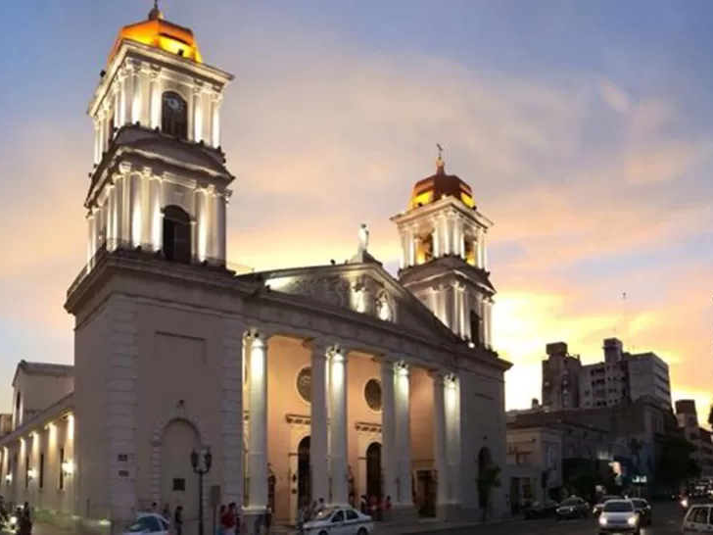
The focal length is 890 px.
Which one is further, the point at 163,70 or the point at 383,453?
the point at 383,453

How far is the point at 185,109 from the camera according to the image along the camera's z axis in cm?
4303

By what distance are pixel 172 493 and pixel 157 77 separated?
19.2 metres

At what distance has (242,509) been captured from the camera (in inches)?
1574

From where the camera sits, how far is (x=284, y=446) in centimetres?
5194

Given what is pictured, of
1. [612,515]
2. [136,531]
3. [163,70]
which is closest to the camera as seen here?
[136,531]

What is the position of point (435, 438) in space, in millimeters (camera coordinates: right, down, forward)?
(5060, 10989, 57324)

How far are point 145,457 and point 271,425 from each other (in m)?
15.4

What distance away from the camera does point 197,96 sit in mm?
43331

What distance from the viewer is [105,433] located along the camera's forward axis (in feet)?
119

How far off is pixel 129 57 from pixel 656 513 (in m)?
49.6

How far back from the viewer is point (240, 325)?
137 feet

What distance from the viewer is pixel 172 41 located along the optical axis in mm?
43255

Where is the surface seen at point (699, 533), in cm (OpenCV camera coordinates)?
(1067, 828, 2806)

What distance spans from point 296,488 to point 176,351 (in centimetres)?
1613

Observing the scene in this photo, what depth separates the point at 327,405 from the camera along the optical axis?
47319 millimetres

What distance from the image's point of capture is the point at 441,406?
5762cm

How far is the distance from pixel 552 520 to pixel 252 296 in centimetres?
2726

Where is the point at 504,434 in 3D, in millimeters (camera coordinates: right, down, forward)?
(10962, 12353, 66146)

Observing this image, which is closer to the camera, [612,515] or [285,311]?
[612,515]

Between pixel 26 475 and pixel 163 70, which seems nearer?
pixel 163 70

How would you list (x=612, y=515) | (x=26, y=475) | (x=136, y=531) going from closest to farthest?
(x=136, y=531), (x=612, y=515), (x=26, y=475)

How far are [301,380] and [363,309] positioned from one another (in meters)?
6.28
